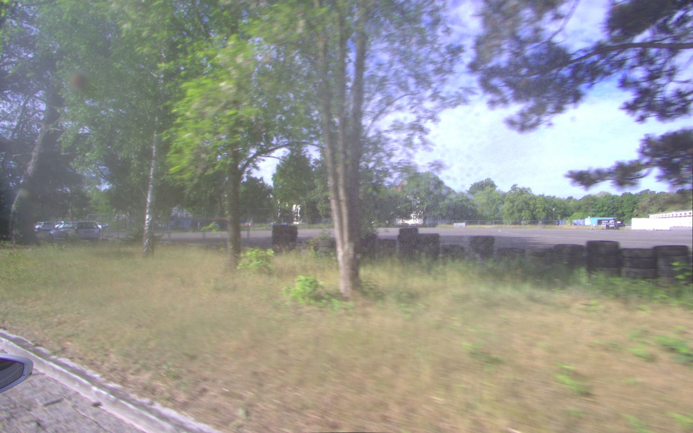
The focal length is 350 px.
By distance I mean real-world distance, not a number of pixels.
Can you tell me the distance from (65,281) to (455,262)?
8430mm

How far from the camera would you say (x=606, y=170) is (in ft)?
22.8

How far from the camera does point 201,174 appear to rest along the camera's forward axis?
3852 mm

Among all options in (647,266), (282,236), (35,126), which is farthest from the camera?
(35,126)

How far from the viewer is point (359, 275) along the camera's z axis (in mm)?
5556

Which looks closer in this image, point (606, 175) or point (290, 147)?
point (606, 175)

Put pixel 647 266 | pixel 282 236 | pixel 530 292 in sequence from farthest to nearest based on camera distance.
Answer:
pixel 282 236, pixel 647 266, pixel 530 292

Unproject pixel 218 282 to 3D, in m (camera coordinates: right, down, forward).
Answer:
(-2.47, 1.10, 6.85)

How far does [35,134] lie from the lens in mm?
20844

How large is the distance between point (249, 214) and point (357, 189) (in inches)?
492

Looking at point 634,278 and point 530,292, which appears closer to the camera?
point 530,292

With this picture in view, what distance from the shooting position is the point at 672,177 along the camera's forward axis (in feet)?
20.4

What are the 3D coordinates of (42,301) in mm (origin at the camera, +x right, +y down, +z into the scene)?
(-4999, 1228, 5814)

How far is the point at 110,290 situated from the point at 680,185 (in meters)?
9.97

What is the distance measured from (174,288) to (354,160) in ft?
12.5

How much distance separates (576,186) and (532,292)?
246cm

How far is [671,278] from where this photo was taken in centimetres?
746

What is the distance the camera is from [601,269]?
306 inches

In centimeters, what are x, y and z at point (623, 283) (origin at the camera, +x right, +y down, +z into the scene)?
(512, 108, 656)

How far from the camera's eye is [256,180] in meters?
8.52

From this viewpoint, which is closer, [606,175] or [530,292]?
[530,292]

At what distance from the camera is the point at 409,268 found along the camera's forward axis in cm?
734

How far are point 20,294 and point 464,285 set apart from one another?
25.8 feet
